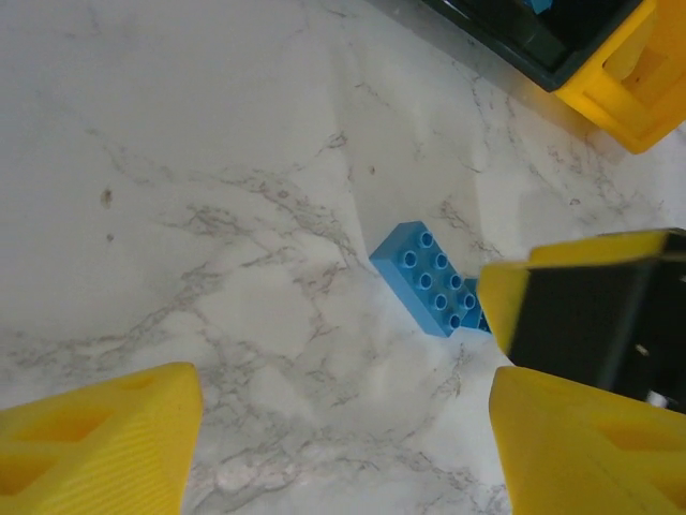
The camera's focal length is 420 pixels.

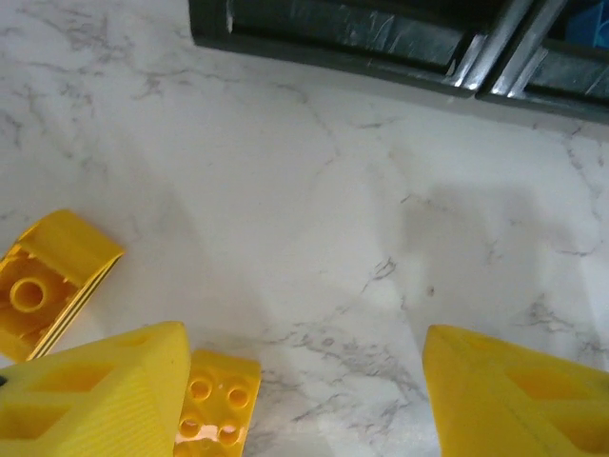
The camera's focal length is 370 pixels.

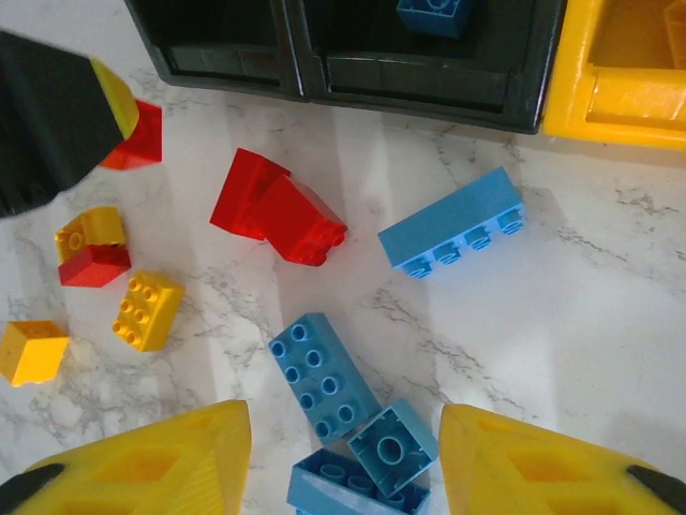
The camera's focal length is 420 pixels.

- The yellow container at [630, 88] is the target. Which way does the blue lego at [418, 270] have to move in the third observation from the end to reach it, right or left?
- Right.
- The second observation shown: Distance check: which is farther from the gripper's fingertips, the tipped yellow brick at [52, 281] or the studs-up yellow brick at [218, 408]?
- The tipped yellow brick.
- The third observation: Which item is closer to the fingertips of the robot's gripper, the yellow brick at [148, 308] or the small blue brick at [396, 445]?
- The small blue brick.
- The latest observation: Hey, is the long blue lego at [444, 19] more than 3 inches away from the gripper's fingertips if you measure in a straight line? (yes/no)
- Yes.
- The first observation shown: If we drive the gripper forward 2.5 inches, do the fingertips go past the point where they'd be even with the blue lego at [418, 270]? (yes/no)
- No.
